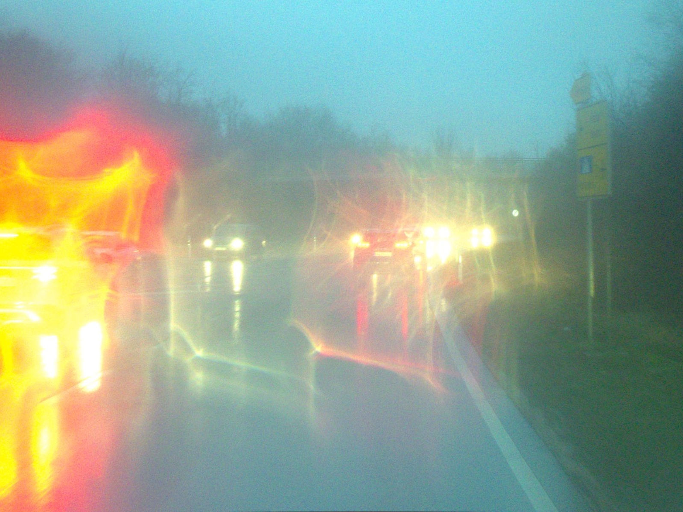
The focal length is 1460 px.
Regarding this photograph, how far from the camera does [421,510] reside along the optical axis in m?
8.04

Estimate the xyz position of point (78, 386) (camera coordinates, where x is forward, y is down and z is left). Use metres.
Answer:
(17.88, 1.59, 3.21)

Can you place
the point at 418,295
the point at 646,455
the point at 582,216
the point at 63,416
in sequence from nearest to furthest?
the point at 646,455, the point at 63,416, the point at 582,216, the point at 418,295

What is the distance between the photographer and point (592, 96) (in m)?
19.7

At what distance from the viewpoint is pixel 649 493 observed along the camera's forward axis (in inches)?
350

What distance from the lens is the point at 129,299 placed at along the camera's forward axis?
699 inches

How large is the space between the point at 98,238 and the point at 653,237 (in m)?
18.2

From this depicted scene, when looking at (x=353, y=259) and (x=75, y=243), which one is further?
(x=353, y=259)

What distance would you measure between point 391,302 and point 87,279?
24.1m

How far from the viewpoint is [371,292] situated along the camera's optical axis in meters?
41.7

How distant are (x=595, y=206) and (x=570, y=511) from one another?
11946 mm

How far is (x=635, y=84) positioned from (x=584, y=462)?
30.6 ft

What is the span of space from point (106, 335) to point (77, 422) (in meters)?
1.13

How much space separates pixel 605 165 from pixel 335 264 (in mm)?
23173

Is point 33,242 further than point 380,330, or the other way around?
point 380,330

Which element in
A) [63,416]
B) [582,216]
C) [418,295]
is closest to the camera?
[63,416]

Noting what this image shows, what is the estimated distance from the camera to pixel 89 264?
60.7 ft

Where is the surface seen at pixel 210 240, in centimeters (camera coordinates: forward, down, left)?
(6991, -74, 627)

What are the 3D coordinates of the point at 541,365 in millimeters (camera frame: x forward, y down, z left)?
(17857, 1333, -2437)

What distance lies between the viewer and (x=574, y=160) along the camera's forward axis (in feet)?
62.9

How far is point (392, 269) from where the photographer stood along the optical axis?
4161 centimetres

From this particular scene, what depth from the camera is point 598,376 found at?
48.4 feet

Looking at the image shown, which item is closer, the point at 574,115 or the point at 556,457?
the point at 556,457
